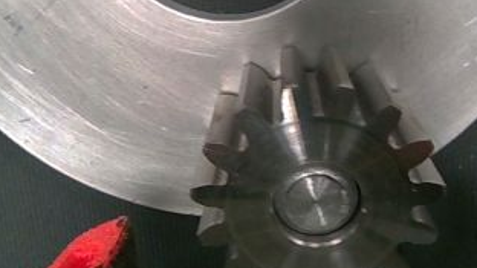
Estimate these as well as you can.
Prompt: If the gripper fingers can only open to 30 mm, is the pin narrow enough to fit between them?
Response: Yes

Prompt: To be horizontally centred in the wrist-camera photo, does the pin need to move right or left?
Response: Left

